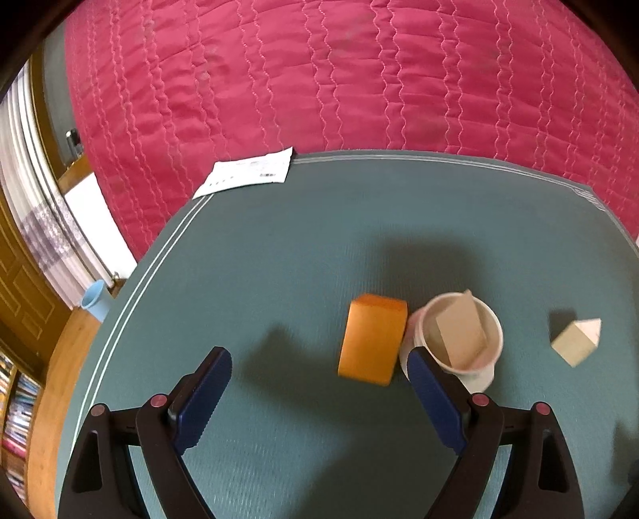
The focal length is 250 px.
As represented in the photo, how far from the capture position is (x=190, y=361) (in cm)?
14.6

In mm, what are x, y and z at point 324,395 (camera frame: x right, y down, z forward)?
(1, 62, 124)

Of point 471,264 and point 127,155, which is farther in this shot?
point 127,155

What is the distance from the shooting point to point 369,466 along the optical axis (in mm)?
94

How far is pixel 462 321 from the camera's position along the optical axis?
110 mm

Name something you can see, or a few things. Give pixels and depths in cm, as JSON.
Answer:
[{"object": "orange block", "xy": [373, 339], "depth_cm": 12.2}, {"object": "small white cup", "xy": [480, 381], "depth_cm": 10.0}, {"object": "white paper slip", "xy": [248, 175], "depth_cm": 32.4}, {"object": "quilted red cover", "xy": [340, 72], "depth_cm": 26.7}]

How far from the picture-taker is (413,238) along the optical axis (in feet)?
0.653

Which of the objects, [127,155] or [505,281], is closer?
[505,281]

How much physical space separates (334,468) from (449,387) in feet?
0.232

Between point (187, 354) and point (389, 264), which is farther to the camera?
point (389, 264)

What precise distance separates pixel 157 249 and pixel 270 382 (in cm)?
22.3

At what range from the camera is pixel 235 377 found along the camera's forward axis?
13.6 centimetres

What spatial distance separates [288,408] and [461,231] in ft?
0.662

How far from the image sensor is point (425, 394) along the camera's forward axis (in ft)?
0.284

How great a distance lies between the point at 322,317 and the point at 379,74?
355 mm

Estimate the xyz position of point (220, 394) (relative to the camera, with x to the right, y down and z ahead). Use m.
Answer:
(-0.044, 0.050, 0.094)

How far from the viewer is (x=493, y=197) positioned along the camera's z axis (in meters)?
0.232

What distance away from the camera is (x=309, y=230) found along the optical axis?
22.3 cm
